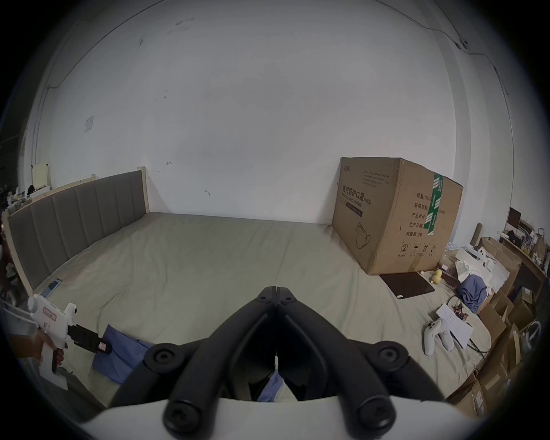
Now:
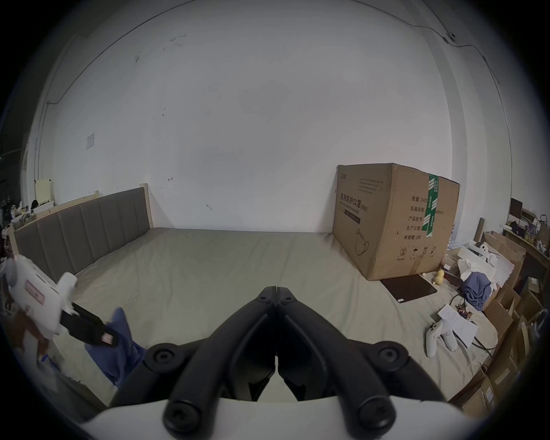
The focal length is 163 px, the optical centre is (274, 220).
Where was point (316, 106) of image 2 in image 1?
[323, 96]
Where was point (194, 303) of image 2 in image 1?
[190, 291]
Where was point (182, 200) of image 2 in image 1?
[179, 185]
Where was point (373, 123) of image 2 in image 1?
[379, 118]
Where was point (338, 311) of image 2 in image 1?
[338, 304]
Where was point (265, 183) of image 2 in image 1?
[266, 171]
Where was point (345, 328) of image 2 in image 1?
[345, 324]
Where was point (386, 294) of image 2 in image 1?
[386, 290]
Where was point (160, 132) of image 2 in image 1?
[160, 115]
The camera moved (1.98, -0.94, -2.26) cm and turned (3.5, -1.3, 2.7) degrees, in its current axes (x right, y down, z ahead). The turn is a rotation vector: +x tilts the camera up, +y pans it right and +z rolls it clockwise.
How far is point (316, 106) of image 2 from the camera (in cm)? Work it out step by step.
In image 1: (323, 96)
Lens distortion: too large to triangulate
Depth: about 93.0 cm
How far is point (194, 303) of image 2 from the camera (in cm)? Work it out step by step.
In image 1: (190, 291)
Lens distortion: too large to triangulate
Depth: about 46.8 cm
